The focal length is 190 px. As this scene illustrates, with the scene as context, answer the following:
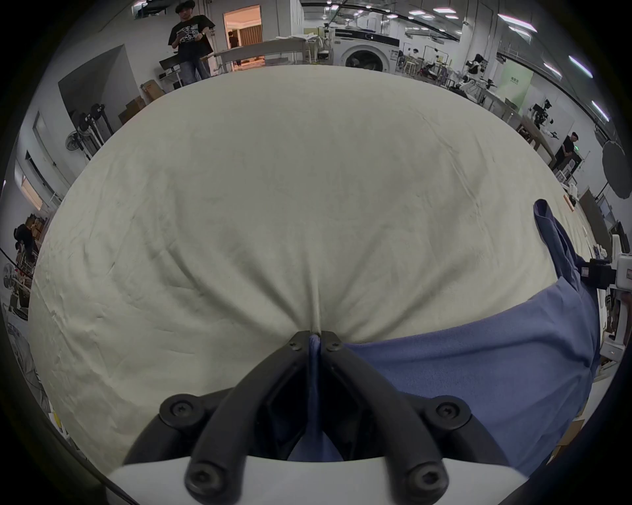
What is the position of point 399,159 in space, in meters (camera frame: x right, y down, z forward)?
(0.084, -0.095, 0.162)

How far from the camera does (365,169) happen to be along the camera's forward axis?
0.513ft

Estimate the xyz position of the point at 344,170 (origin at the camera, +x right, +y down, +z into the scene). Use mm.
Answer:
(25, -73, 155)

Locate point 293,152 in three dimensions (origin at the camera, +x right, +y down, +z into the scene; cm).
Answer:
(-2.1, -9.3, 15.6)

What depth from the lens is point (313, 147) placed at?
0.518ft

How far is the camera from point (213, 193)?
0.465ft

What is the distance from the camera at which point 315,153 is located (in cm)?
15.6

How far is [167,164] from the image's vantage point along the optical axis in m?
0.16

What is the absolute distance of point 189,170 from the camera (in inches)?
5.91

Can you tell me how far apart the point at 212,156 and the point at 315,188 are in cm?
11.6

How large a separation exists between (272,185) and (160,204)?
0.374 ft

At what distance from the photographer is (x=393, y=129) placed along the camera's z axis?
18.0 cm

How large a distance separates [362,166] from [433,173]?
3.21 inches

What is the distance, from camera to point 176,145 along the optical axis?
0.563 feet

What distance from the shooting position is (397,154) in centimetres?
16.4
